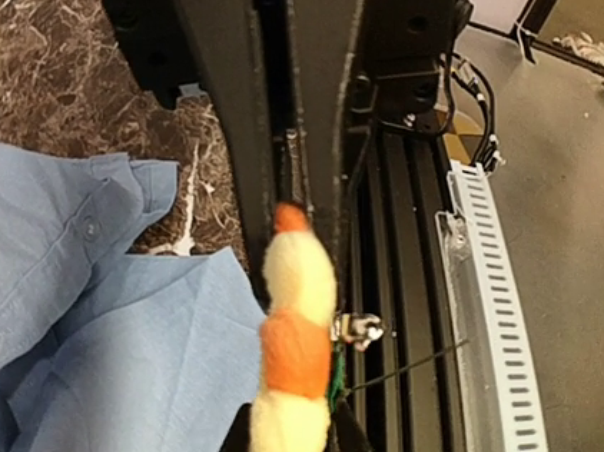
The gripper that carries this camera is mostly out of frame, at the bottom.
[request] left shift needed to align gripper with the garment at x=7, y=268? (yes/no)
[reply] Yes
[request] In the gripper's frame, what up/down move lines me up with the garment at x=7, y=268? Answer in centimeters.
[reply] Shift 2.5 cm down.
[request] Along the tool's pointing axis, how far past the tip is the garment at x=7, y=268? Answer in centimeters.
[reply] 8.5 cm more.
